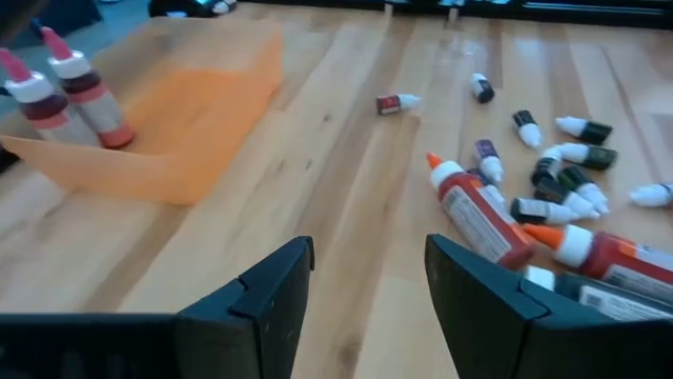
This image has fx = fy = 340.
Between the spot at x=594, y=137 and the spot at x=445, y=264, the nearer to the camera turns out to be the spot at x=445, y=264.
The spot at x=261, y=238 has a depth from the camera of 28 cm.
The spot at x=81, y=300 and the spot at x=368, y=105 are 33 cm apart.
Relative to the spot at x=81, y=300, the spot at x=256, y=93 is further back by 13 cm.
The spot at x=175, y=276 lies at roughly 26 cm from the camera.
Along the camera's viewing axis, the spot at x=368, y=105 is 40 cm out.
